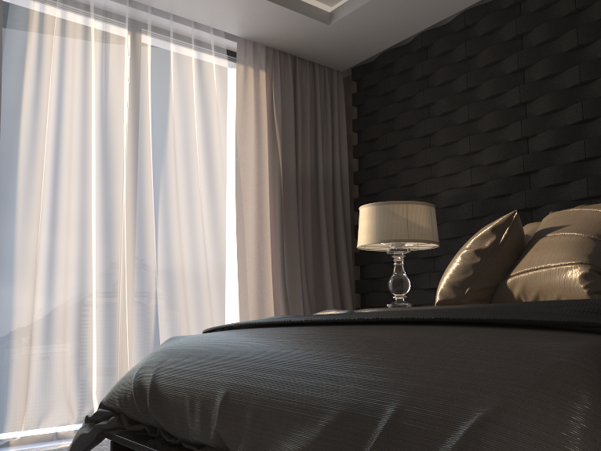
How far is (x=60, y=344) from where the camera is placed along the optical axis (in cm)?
371

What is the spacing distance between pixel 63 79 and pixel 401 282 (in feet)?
7.01

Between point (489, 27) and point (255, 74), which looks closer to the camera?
point (489, 27)

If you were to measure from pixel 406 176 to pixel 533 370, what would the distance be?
3553 mm

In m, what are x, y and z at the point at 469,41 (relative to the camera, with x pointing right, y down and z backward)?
(1.03, -1.12, -4.13)

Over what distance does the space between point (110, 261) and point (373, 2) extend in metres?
2.15

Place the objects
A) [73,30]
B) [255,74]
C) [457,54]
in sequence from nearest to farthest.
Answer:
[73,30]
[457,54]
[255,74]

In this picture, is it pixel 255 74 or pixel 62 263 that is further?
pixel 255 74

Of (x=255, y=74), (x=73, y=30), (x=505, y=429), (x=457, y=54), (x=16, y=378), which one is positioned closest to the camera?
(x=505, y=429)

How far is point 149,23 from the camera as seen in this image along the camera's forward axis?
13.9 feet

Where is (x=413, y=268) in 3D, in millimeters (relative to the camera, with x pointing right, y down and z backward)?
(736, 280, -4435)

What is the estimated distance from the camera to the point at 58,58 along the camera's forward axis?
392cm

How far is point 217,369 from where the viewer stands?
1.83 m

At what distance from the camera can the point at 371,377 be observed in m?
1.30

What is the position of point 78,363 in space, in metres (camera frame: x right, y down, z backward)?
(-1.16, 0.73, -3.77)

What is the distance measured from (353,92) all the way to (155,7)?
1671 mm

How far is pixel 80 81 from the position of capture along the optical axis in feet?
12.9

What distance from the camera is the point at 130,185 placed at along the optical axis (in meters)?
4.13

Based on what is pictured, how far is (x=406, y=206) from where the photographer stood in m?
3.66

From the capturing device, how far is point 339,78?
17.3 feet

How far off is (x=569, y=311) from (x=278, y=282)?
3293 millimetres

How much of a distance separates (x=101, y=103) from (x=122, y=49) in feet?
1.10
